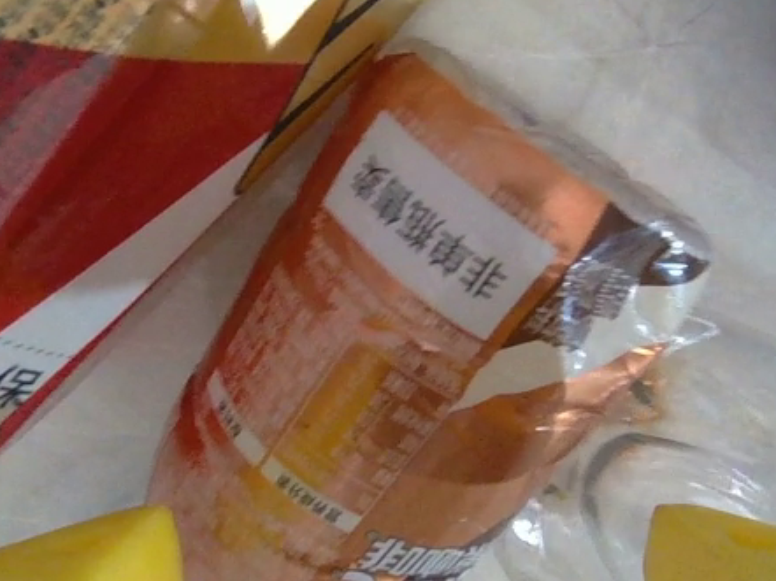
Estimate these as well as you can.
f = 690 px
What horizontal-and-vertical displacement aligns the gripper with the red label at (x=65, y=123) in m? -> left: 0.036; up: 0.056
What's the end-effector-frame vertical offset between the gripper's line and the brown-labelled bottle at (x=381, y=422) in m? -> up: 0.019
From this vantage point, how far off is the red label at (x=65, y=123) in m? Leave out the unit. -> 0.070
